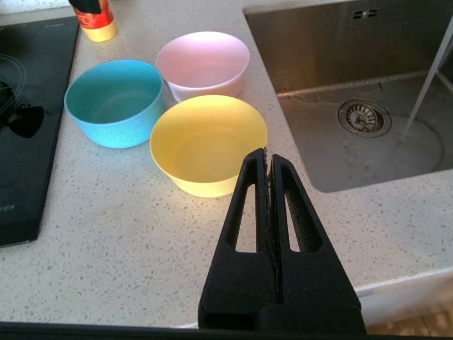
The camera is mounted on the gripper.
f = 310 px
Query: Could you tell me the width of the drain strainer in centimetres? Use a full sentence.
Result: The real width of the drain strainer is roughly 11.2 cm.
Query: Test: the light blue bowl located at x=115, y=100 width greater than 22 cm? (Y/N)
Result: N.
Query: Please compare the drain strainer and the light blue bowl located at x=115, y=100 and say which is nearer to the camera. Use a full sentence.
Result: Weighing the drain strainer against the light blue bowl located at x=115, y=100 for camera distance, the nearer is the light blue bowl.
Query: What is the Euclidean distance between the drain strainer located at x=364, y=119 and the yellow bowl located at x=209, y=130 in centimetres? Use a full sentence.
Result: Measured in 3D, the distance from the drain strainer located at x=364, y=119 to the yellow bowl located at x=209, y=130 is 43.2 cm.
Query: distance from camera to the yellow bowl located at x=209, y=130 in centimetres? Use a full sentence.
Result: The yellow bowl located at x=209, y=130 lies at roughly 36.4 cm from the camera.
